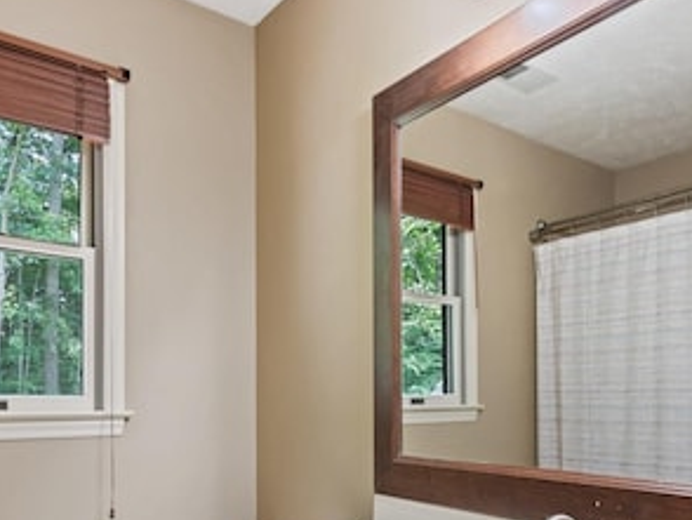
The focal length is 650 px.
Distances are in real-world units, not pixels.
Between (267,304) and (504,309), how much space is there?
118 cm

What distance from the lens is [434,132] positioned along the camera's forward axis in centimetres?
175

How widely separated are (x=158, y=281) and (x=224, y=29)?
3.29ft

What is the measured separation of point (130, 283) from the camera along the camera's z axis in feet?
7.52

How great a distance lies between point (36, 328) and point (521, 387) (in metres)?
1.58

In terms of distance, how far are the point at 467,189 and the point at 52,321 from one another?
1.42 m

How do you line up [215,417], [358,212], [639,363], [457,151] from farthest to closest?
[215,417], [358,212], [457,151], [639,363]

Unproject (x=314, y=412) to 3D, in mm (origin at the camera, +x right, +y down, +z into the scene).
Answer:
(-100, 523, 2135)

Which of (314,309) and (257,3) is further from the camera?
(257,3)

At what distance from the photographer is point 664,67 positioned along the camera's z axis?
1.24m

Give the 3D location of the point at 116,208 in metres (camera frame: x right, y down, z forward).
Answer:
(-0.75, -0.15, 2.30)

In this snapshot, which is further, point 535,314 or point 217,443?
point 217,443

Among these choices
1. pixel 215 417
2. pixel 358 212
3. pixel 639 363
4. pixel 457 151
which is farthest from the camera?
pixel 215 417

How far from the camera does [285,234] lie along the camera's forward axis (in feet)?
7.89

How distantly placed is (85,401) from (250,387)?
58 cm

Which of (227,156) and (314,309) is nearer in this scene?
(314,309)

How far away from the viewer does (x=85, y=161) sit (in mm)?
2364

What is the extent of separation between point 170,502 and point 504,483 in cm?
135

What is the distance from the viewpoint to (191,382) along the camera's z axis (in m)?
2.36

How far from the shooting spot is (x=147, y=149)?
241cm

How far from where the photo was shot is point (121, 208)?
90.9 inches

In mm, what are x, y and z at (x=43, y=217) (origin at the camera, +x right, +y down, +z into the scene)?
(-964, -111, 2263)

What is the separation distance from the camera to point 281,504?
2.26m
